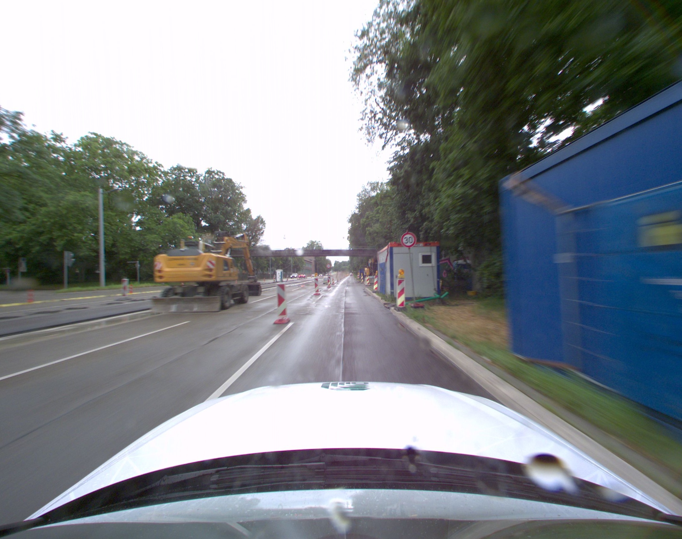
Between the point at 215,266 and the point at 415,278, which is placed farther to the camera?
the point at 415,278

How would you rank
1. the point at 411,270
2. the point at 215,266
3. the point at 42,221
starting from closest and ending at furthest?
the point at 215,266 → the point at 411,270 → the point at 42,221

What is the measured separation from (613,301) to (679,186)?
3.50 feet

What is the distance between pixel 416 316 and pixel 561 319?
18.5 feet

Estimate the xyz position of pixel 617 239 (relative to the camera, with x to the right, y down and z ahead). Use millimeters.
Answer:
(2543, -272, 2668)

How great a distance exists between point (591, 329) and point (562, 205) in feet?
4.54

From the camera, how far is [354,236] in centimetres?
6551

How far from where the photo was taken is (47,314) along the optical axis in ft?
37.2

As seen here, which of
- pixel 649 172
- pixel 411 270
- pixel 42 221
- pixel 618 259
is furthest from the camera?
pixel 42 221

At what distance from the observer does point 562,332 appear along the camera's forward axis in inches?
135

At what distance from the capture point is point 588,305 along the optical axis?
3048 mm

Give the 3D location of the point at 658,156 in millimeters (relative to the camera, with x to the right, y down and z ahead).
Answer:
(2551, -894, 2337)

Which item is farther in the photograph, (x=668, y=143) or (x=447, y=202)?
(x=447, y=202)

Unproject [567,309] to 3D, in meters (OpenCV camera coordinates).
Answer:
(2.61, 0.45, 3.33)

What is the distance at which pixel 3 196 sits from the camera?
19698mm

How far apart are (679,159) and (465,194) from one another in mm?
5765

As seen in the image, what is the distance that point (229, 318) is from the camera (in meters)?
10.2

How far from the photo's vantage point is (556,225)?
3.46 meters

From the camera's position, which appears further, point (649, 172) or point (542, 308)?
point (542, 308)

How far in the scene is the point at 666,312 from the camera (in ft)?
7.44

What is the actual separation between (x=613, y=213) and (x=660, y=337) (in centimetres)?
111

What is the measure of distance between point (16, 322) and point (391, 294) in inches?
551

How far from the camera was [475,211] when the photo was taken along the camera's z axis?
7705 millimetres
